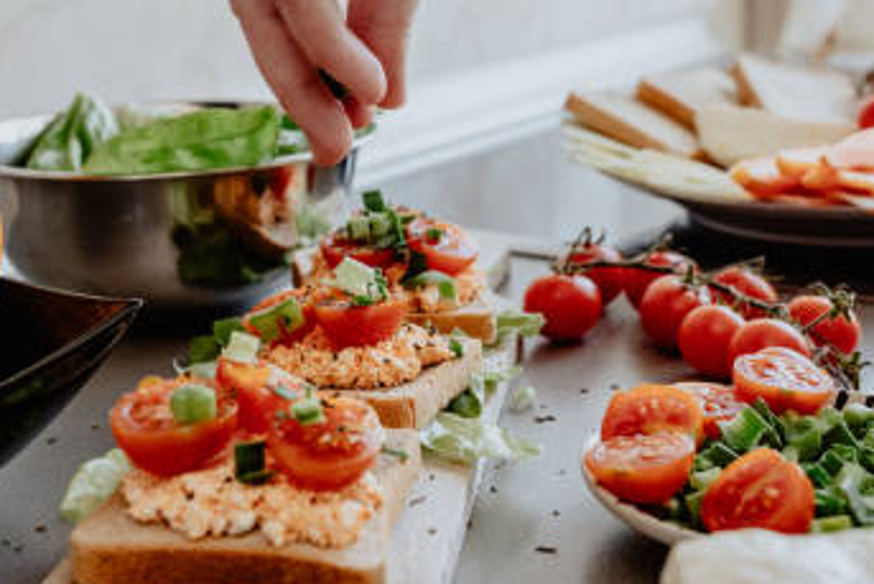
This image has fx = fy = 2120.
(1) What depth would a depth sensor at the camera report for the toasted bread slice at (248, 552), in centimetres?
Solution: 56.3cm
